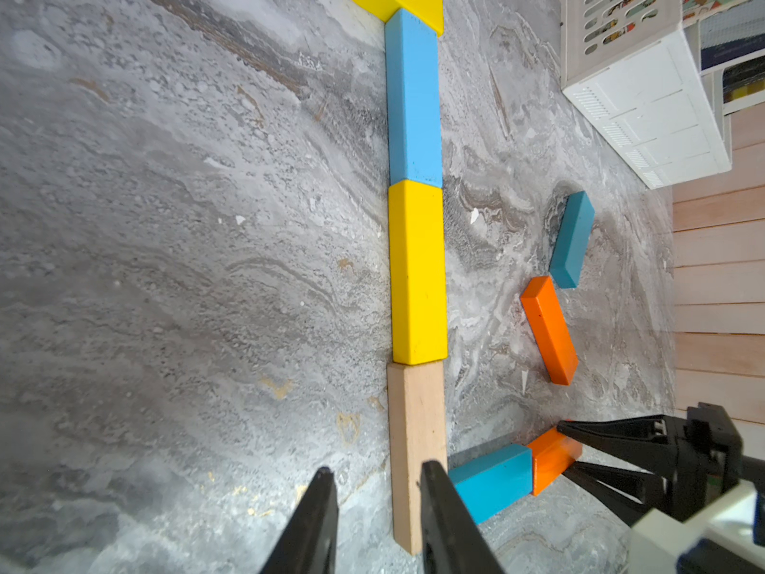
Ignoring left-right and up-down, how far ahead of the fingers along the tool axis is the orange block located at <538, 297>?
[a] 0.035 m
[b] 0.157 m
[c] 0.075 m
b
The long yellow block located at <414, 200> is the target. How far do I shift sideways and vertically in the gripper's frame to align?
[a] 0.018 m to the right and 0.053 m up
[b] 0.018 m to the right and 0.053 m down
a
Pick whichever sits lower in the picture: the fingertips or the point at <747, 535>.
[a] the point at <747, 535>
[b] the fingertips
a
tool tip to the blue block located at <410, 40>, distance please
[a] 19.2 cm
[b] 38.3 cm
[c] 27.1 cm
a
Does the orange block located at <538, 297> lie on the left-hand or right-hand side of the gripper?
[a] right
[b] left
a
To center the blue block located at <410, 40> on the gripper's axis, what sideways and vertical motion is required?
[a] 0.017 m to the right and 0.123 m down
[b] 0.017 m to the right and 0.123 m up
b
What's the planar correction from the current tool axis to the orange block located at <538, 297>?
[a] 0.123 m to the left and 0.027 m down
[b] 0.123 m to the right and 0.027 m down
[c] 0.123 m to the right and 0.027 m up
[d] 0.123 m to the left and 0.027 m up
b
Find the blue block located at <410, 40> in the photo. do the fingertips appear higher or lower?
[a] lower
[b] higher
a
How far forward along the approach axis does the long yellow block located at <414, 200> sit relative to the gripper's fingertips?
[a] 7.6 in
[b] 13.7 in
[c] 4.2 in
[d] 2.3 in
c
